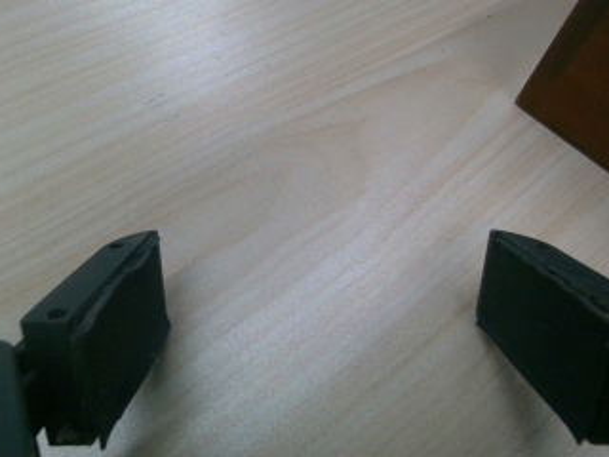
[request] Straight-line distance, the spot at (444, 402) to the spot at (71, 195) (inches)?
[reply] 4.6 inches.
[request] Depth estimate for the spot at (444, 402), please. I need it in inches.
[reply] 3.8 inches.
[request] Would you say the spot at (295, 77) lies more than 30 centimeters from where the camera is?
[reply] Nope.
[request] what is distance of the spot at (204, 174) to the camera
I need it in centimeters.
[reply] 12.5 centimeters.
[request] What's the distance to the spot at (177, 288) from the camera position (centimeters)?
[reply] 10.8 centimeters.
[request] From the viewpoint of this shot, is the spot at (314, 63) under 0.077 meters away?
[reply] Nope.
